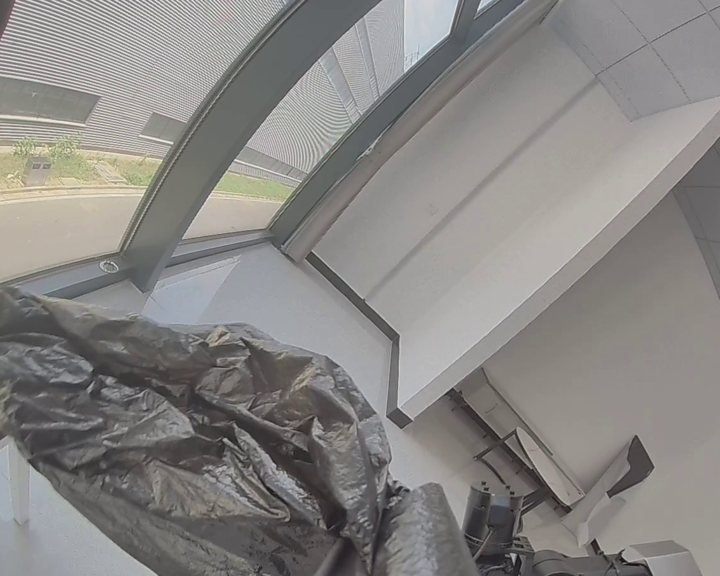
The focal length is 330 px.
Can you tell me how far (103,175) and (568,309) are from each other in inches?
121.99

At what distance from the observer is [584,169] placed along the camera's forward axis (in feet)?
7.835

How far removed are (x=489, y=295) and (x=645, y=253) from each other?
178.8cm

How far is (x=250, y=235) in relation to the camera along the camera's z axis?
2176mm

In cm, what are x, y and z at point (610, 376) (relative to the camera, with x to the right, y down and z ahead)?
(240.7, 74.7, 258.4)

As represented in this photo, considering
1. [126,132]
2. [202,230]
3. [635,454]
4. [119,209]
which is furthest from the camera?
[635,454]

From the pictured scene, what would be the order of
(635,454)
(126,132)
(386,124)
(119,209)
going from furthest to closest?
(635,454) → (386,124) → (119,209) → (126,132)

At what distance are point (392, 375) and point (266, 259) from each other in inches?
46.42

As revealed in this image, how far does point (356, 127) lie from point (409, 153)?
1.628ft

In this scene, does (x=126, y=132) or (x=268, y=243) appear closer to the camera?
(x=126, y=132)

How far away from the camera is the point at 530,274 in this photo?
5.722 ft

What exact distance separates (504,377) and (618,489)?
219.7 centimetres

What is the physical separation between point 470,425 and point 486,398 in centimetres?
31.1

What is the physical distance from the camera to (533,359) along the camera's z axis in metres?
2.652

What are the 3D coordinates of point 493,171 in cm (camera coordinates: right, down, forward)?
(105.7, -97.3, 254.7)

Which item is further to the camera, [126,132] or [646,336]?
[646,336]

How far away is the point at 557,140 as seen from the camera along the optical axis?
2.423m

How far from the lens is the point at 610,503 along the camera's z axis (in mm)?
2643

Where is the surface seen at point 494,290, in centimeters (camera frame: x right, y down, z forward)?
(84.9, -0.5, 200.9)

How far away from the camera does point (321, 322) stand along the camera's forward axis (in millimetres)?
2117

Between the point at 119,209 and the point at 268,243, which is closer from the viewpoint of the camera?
the point at 119,209

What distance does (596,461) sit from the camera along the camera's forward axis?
2.750 meters

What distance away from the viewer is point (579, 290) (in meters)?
2.499
